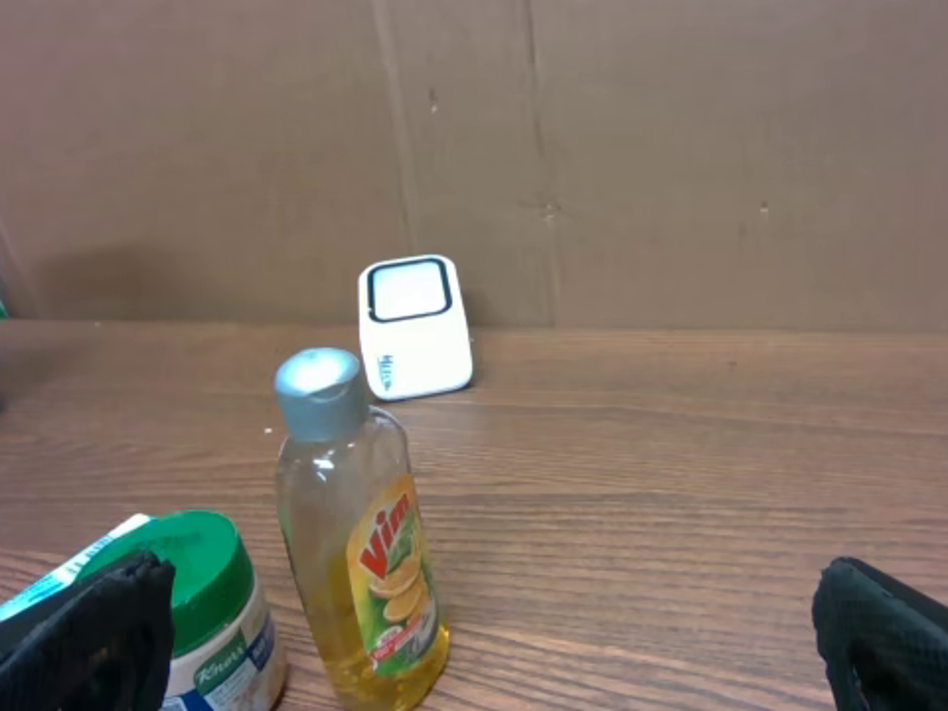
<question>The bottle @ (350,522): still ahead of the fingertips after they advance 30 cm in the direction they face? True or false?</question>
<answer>False.</answer>
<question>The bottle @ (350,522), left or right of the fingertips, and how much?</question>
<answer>Left: 2.4 in.</answer>
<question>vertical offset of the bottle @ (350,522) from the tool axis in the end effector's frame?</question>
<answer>Down: 3.4 in.</answer>
